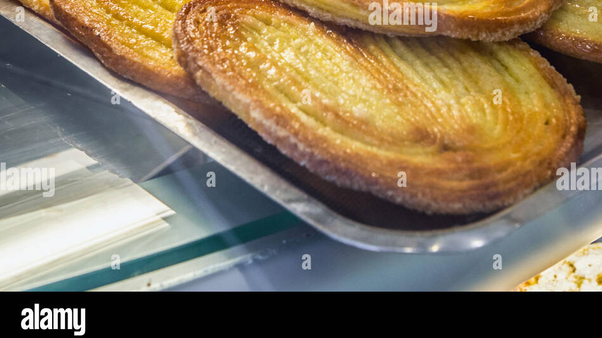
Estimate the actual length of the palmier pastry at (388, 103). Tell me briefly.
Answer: Looks like 5.1 inches.
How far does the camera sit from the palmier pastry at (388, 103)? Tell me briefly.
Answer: About 12.5 inches from the camera.
